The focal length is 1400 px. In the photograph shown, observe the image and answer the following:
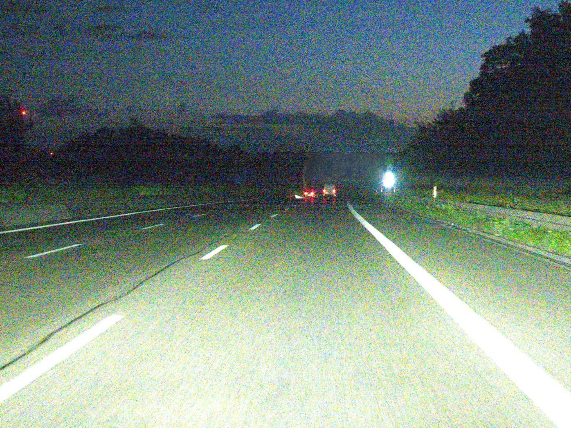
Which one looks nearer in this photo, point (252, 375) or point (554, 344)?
point (252, 375)

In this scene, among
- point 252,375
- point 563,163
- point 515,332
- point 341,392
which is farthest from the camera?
point 563,163

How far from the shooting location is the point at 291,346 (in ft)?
43.1

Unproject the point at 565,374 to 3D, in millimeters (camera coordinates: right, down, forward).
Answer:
(2253, 1282, 11230)

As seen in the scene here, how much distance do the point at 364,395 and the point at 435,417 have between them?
40.6 inches

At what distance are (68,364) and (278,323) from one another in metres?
3.74

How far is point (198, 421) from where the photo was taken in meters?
9.14

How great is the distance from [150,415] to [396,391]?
198 centimetres

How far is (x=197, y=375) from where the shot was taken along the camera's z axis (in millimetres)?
11145

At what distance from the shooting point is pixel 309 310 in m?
16.5

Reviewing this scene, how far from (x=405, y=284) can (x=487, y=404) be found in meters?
10.9

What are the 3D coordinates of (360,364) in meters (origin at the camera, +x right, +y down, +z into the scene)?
(0.64, 1.28, 11.99)

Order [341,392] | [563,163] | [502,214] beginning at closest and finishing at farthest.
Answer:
[341,392], [502,214], [563,163]

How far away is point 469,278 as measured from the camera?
22006mm

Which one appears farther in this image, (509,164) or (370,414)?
(509,164)

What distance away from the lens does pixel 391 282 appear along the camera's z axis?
833 inches

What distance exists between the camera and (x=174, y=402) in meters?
9.90

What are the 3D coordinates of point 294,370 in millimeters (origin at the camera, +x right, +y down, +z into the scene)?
(71, 1264, 11399)

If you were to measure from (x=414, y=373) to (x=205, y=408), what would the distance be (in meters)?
2.32

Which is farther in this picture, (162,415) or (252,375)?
(252,375)

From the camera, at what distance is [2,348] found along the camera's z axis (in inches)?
514

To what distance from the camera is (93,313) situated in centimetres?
1628

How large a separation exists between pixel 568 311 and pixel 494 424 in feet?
25.9
